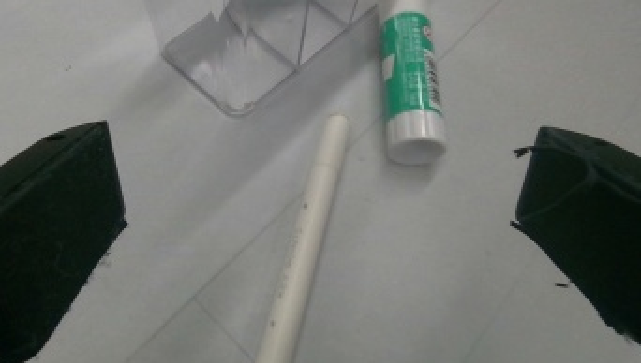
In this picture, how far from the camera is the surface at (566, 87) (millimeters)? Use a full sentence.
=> The surface at (566, 87) lies at roughly 227 mm from the camera.
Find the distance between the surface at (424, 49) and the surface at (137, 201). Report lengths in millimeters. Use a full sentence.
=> Going straight from the surface at (424, 49) to the surface at (137, 201) covers 145 mm.
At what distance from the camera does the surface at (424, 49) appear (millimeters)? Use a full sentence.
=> The distance from the camera to the surface at (424, 49) comes out to 191 mm.
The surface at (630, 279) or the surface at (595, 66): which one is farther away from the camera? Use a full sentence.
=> Between the surface at (630, 279) and the surface at (595, 66), the object deeper in the scene is the surface at (595, 66).
